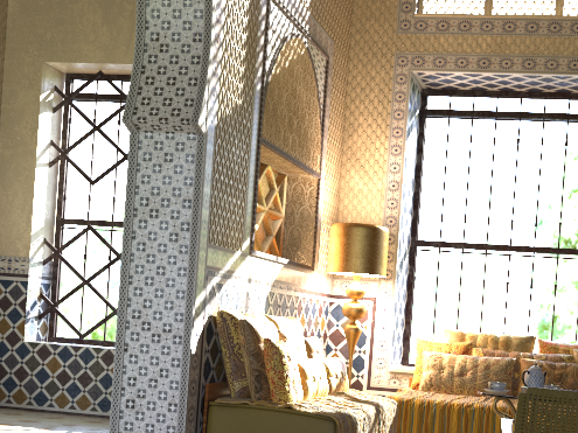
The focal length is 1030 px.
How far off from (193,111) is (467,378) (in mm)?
5310

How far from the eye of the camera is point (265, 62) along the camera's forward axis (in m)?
10.8

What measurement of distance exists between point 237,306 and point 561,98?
6.41m

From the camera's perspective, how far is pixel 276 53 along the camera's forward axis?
11.1 meters

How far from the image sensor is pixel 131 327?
30.3ft

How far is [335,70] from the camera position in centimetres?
1356

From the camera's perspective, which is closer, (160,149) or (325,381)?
(160,149)

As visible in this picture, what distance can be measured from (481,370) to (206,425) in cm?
440

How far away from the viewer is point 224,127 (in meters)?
9.75

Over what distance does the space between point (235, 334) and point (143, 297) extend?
96 centimetres

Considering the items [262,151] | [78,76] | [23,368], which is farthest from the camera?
[78,76]

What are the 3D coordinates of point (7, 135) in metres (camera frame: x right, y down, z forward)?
(-4.00, -1.12, 15.52)

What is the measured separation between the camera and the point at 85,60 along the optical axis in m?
15.3

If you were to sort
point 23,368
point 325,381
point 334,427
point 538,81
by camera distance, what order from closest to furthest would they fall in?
1. point 334,427
2. point 325,381
3. point 538,81
4. point 23,368

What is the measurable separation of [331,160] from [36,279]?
4865 mm

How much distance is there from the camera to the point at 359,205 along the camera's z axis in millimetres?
13929

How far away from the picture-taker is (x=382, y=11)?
14.2m

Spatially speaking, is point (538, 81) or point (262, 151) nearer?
point (262, 151)

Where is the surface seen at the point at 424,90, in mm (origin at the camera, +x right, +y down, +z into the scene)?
(1924, -1774, 14841)

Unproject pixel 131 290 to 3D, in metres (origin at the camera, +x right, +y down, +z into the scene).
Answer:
(-1.38, 0.65, 9.26)

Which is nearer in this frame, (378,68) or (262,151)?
(262,151)

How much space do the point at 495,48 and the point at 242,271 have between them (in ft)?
17.5

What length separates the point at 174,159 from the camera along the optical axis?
9.29 m
